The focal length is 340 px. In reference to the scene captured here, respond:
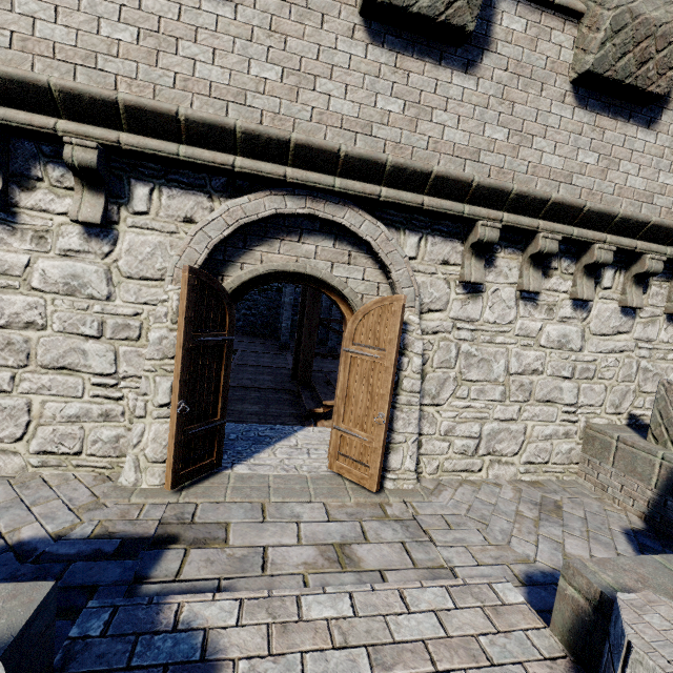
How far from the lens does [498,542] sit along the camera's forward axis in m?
3.98

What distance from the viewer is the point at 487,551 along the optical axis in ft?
12.4

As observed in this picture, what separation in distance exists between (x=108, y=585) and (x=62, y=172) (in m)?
4.26

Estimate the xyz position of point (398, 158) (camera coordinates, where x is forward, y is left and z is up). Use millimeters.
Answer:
(4180, -764, 2214)

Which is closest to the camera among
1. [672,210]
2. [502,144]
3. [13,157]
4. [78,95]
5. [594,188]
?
[78,95]

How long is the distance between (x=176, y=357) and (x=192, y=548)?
197 centimetres

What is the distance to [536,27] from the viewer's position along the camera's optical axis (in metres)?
4.41

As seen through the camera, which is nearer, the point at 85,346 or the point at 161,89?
the point at 161,89

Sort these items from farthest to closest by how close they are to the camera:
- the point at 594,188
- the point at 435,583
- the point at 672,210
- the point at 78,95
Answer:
1. the point at 672,210
2. the point at 594,188
3. the point at 78,95
4. the point at 435,583

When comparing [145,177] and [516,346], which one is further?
[516,346]

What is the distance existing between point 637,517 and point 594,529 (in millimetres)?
1054

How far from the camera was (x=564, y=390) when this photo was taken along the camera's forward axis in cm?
564

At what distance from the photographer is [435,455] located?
528 cm

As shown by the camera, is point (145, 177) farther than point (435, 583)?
Yes

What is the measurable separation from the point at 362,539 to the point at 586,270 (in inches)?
204

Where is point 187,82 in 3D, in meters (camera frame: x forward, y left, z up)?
(3.67, 1.62, 2.77)

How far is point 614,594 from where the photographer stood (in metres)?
1.97

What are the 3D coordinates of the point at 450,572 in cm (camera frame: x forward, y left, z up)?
(341, -116, -239)

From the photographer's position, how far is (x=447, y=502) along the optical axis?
471cm

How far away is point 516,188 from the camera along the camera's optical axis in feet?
14.9

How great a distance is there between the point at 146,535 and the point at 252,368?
8.41 meters

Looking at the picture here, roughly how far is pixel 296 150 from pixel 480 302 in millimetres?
3350

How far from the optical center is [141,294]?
4.17 metres
